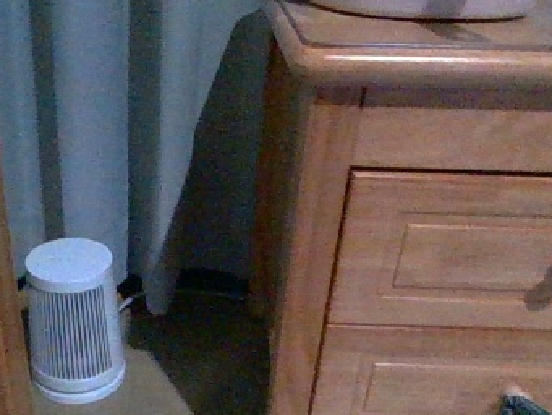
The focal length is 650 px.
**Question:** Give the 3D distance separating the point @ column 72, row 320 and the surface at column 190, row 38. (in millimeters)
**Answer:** 371 millimeters

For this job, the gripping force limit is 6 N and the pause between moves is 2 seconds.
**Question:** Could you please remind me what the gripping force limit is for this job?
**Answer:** 6 N

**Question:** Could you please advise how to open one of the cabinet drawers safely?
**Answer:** Pull it slowly and straight outwards.

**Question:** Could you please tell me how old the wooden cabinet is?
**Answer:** I can't tell its age from the photo.

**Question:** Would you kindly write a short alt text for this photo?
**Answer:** A white ribbed cylindrical object stands on the floor beside a wooden cabinet with drawers, in front of a curtain.

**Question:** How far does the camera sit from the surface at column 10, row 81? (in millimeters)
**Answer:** 795 millimeters

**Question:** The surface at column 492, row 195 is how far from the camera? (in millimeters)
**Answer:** 523 millimeters

